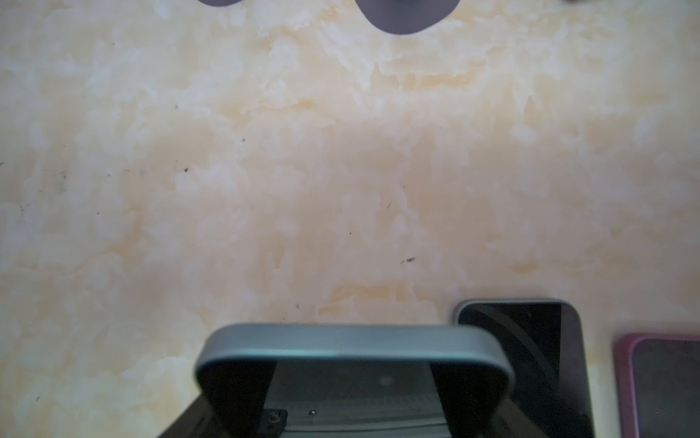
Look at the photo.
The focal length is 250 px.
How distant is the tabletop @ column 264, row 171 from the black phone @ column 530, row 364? 201 mm
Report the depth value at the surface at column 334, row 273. 163 mm
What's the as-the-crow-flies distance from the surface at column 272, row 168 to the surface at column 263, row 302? 87 mm
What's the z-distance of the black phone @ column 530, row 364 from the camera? 141 mm
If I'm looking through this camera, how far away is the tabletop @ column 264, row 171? 176 mm
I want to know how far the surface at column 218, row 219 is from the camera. 173 mm
